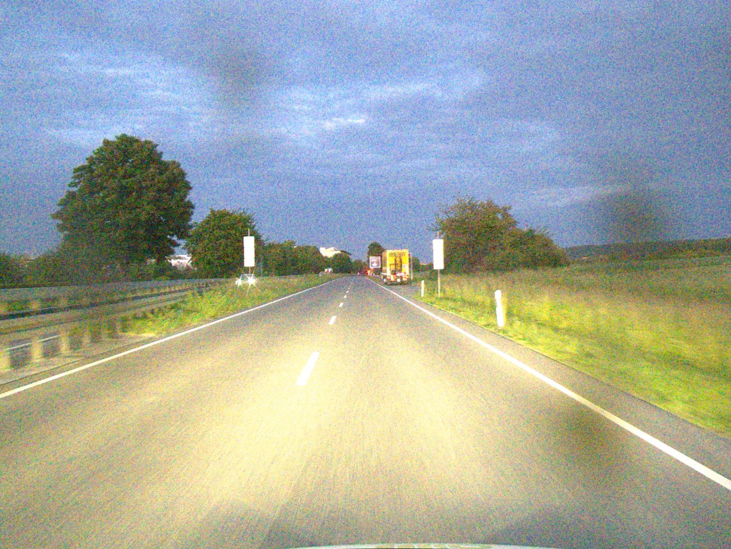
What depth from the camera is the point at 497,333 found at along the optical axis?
62.0ft

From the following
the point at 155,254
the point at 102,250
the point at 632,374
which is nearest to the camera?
the point at 632,374

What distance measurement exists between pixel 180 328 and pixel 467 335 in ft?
25.9

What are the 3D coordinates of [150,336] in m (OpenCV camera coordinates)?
(-5.13, 1.41, 17.81)

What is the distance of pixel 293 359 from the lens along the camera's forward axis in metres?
13.2

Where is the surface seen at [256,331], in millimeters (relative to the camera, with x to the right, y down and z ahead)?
(-2853, 1423, 19547)

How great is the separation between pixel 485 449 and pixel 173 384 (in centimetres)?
536

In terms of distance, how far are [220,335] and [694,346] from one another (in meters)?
11.1

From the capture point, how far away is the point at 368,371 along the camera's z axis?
11.8 meters

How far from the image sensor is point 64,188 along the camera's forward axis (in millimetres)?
67104

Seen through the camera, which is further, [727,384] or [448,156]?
[448,156]

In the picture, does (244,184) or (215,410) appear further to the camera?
(244,184)

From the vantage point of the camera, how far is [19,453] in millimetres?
6432

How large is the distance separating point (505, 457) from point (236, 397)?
4.15 metres

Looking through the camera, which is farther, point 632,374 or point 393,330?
point 393,330

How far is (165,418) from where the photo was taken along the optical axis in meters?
7.90

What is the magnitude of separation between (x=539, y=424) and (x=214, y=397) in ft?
13.3

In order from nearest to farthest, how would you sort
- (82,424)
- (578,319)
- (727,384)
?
(82,424), (727,384), (578,319)

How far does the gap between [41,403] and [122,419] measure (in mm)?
1588

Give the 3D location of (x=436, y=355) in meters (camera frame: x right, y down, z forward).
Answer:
(1.34, 1.46, 13.87)

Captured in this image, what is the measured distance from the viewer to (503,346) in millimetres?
15498

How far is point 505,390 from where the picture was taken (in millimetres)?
9766

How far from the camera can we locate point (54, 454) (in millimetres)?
6402
